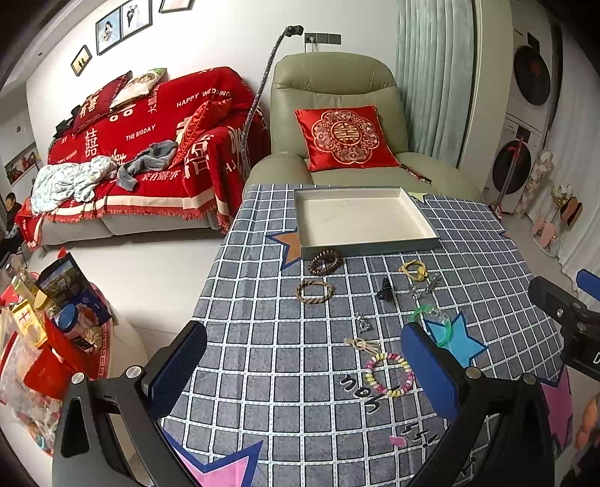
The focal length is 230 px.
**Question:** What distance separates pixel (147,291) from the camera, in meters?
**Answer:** around 1.055m

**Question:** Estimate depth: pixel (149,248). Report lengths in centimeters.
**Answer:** around 127.7cm

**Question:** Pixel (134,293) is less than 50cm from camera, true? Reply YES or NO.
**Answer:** NO

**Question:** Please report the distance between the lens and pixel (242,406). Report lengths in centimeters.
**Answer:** around 25.2cm

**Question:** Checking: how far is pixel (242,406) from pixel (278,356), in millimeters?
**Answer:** around 90mm

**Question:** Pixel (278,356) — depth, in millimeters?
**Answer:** around 305mm

